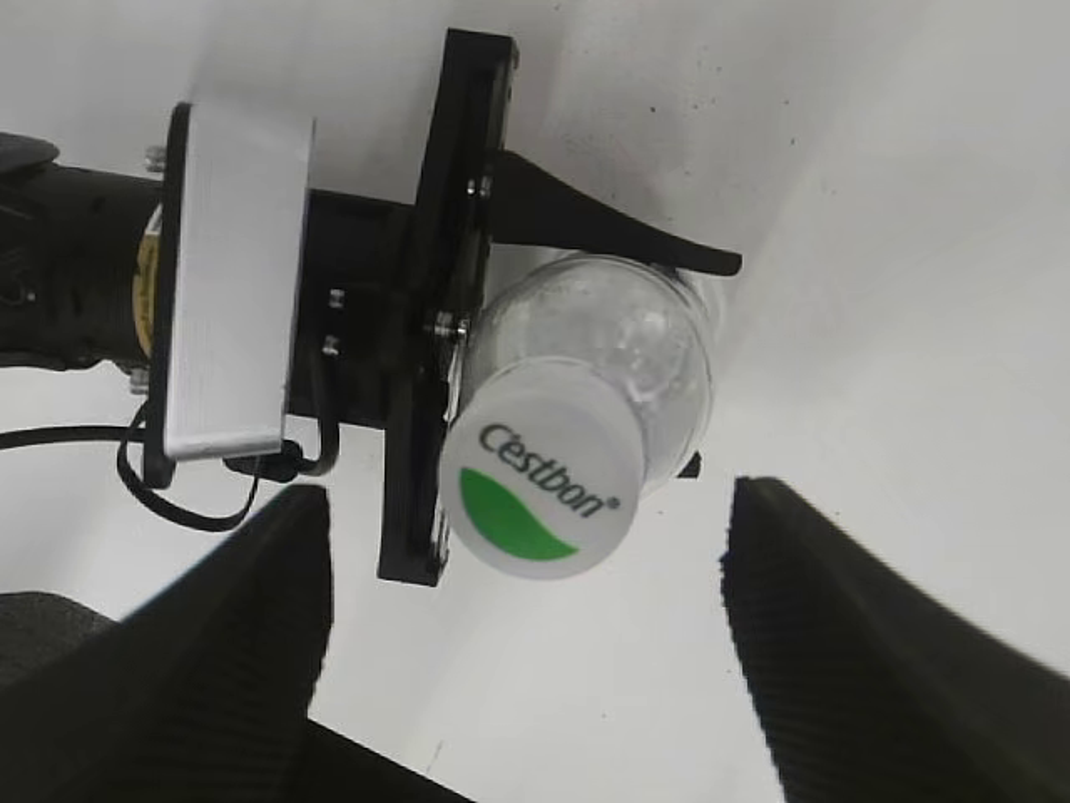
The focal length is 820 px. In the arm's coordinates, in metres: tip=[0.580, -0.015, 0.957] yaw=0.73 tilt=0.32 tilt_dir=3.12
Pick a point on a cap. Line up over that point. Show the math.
Cap: at (539, 489)
Going straight down, the gripper lands at: (537, 530)
Offset right in the picture ~ 0.000 m
Offset up in the picture ~ 0.006 m
Picture right, in the arm's axes = (cos(yaw), sin(yaw)) = (cos(0.73), sin(0.73)) = (0.745, 0.667)
Picture up, in the arm's axes = (-sin(yaw), cos(yaw)) = (-0.667, 0.745)
Move = offset right * picture right + offset up * picture up = 0.000 * (0.745, 0.667) + 0.006 * (-0.667, 0.745) = (-0.004, 0.004) m
Target = tip + move = (0.580, -0.015) + (-0.004, 0.004) = (0.576, -0.011) m
Length of the move = sqrt((-0.004)**2 + 0.004**2) = 0.006 m
Lined up before moving (within 0.02 m)? 0.006 < 0.02, so yes
